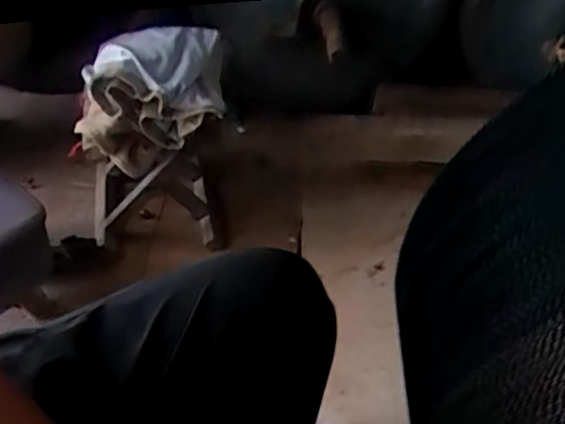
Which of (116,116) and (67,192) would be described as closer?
(116,116)

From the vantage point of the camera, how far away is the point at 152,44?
103.4cm

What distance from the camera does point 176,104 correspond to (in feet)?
3.117

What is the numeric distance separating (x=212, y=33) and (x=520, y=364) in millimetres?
865

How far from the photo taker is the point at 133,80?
0.930 metres

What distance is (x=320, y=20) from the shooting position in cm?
118.9

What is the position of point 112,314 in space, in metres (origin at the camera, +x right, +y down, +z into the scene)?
(-0.141, 0.085, 0.499)

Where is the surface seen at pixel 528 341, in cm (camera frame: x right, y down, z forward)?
(16.7, 8.8, 41.0)

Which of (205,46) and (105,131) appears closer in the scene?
(105,131)

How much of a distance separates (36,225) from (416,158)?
2.449ft

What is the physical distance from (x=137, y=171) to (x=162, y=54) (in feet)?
0.670

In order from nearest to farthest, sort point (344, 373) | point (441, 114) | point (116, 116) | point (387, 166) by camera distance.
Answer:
1. point (116, 116)
2. point (344, 373)
3. point (441, 114)
4. point (387, 166)

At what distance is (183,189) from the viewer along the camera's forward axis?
1240 millimetres

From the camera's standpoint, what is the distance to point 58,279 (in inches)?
43.09

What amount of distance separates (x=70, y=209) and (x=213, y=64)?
0.439 m

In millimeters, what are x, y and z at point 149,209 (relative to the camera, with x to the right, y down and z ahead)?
(-274, -6, 1240)

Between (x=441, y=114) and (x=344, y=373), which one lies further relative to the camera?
(x=441, y=114)

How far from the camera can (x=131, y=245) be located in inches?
46.49

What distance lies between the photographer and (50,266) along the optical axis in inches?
40.69

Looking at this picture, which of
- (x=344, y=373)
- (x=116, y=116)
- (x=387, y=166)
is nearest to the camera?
(x=116, y=116)

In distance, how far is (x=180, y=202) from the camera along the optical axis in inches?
48.23

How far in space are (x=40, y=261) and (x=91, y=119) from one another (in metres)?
0.267

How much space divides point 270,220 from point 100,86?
574 mm
